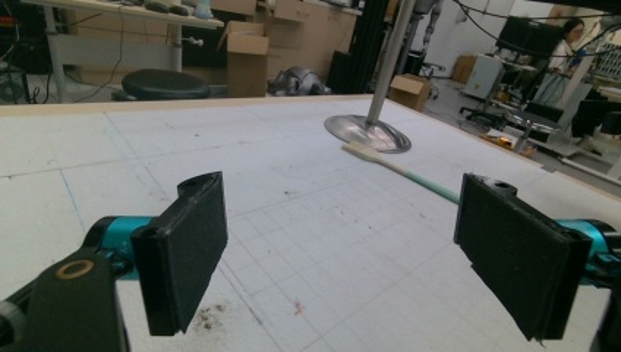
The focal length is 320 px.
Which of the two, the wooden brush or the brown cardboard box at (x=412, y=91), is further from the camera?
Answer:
the brown cardboard box
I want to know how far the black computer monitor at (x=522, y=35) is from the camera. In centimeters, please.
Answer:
approximately 306.6 cm
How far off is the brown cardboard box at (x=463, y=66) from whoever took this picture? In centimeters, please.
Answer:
approximately 435.4 cm
